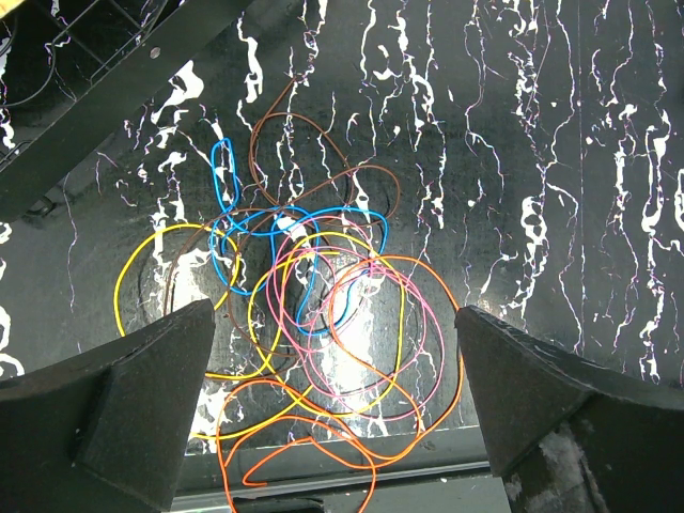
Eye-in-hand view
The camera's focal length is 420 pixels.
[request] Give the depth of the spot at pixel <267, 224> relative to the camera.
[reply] 32.9 cm
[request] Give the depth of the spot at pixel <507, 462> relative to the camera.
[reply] 10.8 cm
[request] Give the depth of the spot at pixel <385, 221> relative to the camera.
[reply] 34.1 cm
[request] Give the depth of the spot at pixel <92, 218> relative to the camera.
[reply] 30.5 cm
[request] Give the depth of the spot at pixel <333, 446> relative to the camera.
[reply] 34.0 cm
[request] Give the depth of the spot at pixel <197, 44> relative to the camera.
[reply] 28.2 cm
